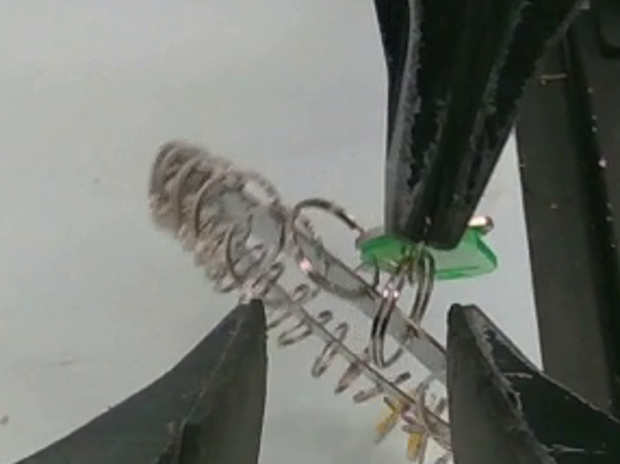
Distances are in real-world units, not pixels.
dist pixel (x=81, y=170) to pixel (x=254, y=87)? Tell me briefly. -> approx 4.0in
Give the depth of pixel (x=202, y=278) relative to the camera. Tell me briefly. -> 16.3in, roughly.
What's the z-distance of pixel (x=254, y=87) from the camera? Tell me briefly. -> Pixel (x=254, y=87) sits about 18.2in away.
Going by depth from the camera, is pixel (x=545, y=7) the nearer one relative to pixel (x=81, y=170)? Answer yes or no. -> Yes
Pixel (x=96, y=18) is how far from pixel (x=202, y=278)? Tell me briefly. -> Somewhere around 7.0in.
Is the separation between pixel (x=243, y=131) and the camera under 10in? Answer yes or no. -> No
depth from camera for pixel (x=248, y=83)
Tell me briefly. -> It's roughly 18.2in from the lens.
Looking at this photo, what's the depth of pixel (x=96, y=18)? Tell me briefly. -> Close to 19.3in.
